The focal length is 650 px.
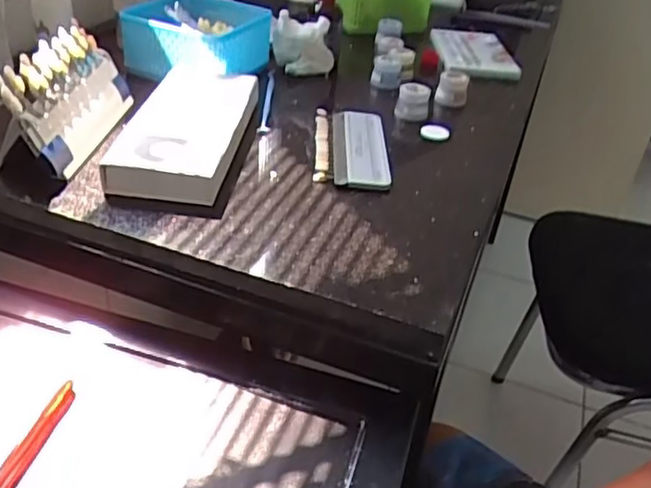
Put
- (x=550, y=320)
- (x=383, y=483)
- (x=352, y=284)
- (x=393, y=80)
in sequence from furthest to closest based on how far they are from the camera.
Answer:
(x=550, y=320) → (x=393, y=80) → (x=352, y=284) → (x=383, y=483)

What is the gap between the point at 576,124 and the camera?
1.296 meters

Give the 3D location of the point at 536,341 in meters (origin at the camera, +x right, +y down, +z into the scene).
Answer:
(0.417, 0.192, 1.287)

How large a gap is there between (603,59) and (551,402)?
0.700m

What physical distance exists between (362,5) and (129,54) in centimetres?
32.7

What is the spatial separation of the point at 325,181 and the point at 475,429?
3.194 ft

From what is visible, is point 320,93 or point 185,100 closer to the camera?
point 185,100

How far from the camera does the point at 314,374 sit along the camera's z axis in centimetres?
47.2

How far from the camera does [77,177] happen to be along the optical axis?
0.524 m

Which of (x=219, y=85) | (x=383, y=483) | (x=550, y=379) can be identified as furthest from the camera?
(x=550, y=379)

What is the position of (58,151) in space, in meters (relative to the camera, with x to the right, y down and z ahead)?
(-0.213, -0.074, 0.518)

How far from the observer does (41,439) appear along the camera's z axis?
400 mm

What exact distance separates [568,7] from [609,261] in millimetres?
462

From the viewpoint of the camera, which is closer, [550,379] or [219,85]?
[219,85]

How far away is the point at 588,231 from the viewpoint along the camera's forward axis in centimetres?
108.0

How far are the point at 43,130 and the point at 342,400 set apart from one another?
310 mm

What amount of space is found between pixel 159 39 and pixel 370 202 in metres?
0.303

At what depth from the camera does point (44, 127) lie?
0.511 m

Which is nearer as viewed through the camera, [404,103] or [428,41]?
[404,103]

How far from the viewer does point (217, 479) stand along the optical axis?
1.305 feet

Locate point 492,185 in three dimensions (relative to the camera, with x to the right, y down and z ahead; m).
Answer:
(0.149, -0.053, 0.582)

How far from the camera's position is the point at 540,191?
51.39 inches

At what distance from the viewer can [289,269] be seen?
452mm
